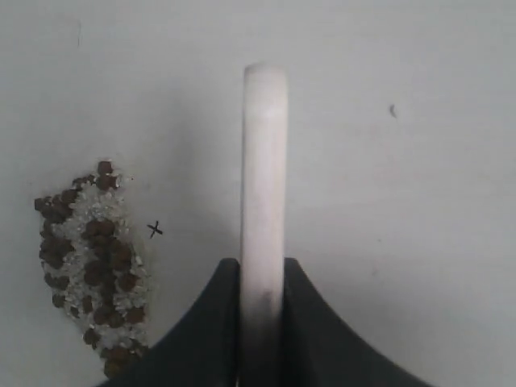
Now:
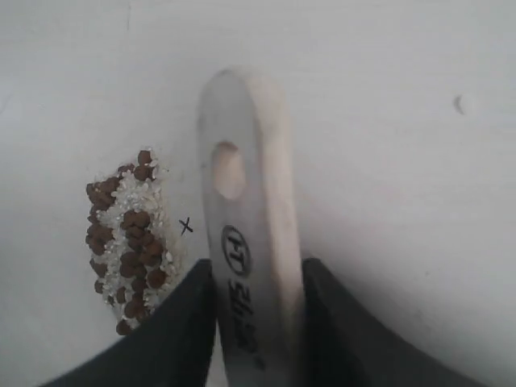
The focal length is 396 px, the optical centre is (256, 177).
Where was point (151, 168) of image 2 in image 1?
[114, 178]
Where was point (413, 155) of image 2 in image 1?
[361, 150]
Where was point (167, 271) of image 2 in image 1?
[138, 274]
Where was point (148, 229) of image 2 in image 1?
[114, 236]
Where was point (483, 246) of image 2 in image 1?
[417, 214]
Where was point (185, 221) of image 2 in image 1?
[153, 225]
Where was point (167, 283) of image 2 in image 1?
[138, 285]
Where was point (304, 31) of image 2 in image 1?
[264, 53]
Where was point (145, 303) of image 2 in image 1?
[116, 307]
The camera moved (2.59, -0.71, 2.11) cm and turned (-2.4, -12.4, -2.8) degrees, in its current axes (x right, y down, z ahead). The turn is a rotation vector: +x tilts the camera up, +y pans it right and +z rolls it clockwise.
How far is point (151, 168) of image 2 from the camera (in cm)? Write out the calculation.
Match in image 1: (114, 178)
Lens distortion: small
Corrected for the turn = (114, 178) rotated by (2.4, 12.4, 2.8) degrees = (205, 157)
Parallax in x = 205 - 151 = 54 px
Pixels from centre = 205 - 256 = -51 px
Depth = (focal length · move right - pixels from centre · move ahead) / parallax = (396 · 2.59 - (-51) · 2.11) / 54 = (1025.64 - (-107.61)) / 54 = 1133.25 / 54 = 21.0 cm
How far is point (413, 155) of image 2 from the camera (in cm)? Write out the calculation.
Match in image 1: (361, 150)
Lens distortion: small
Corrected for the turn = (361, 150) rotated by (2.4, 12.4, 2.8) degrees = (462, 138)
Parallax in x = 462 - 413 = 49 px
Pixels from centre = 462 - 256 = 206 px
Depth = (focal length · move right - pixels from centre · move ahead) / parallax = (396 · 2.59 - 206 · 2.11) / 49 = (1025.64 - 434.66) / 49 = 590.98 / 49 = 12.1 cm
